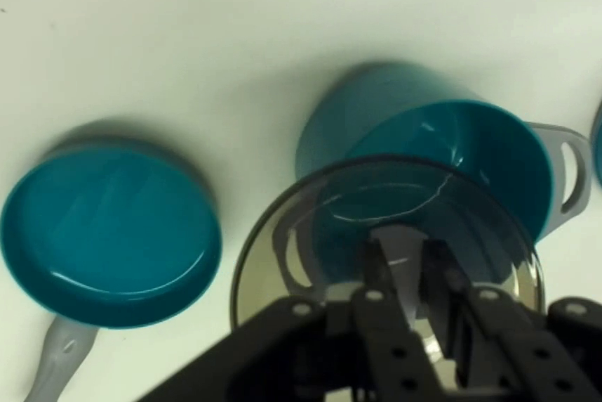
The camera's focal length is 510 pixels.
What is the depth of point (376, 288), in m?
0.13
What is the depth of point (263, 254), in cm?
18.3
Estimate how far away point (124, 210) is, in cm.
29.0
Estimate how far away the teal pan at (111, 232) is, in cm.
28.7
